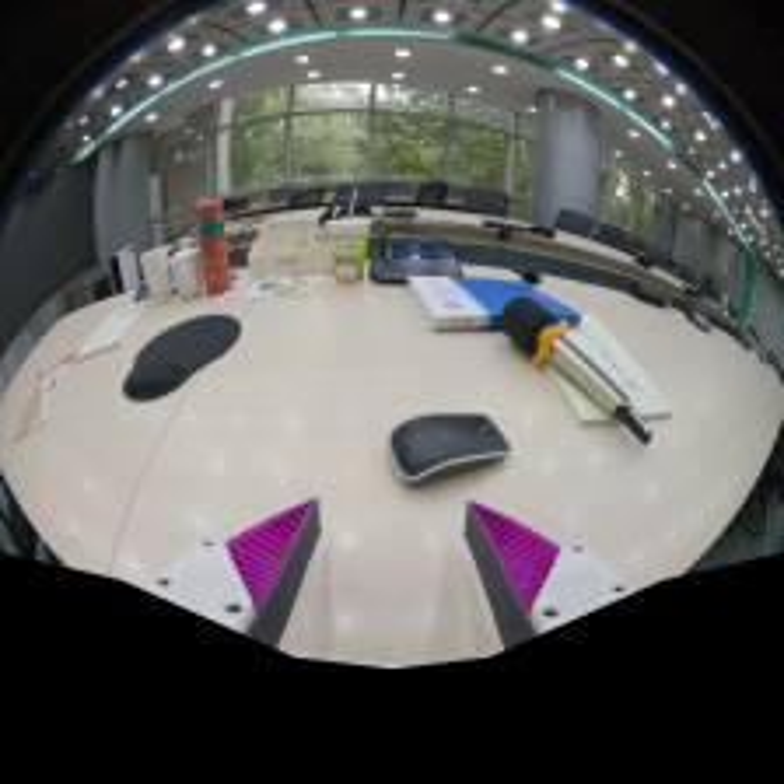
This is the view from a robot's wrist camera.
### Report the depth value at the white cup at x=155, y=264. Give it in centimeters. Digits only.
51.2

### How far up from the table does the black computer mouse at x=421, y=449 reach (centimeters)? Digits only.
2.8

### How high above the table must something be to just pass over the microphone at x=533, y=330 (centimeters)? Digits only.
7.0

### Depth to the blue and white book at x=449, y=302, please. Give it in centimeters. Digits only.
48.4

